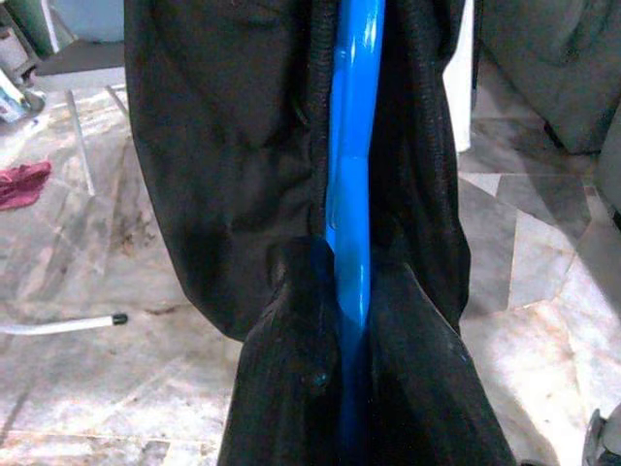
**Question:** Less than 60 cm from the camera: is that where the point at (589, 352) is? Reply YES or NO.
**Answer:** NO

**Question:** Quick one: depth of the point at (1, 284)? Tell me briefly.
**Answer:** 106.2 cm.

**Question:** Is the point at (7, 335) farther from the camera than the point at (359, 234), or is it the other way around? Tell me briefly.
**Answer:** My answer is the point at (7, 335).

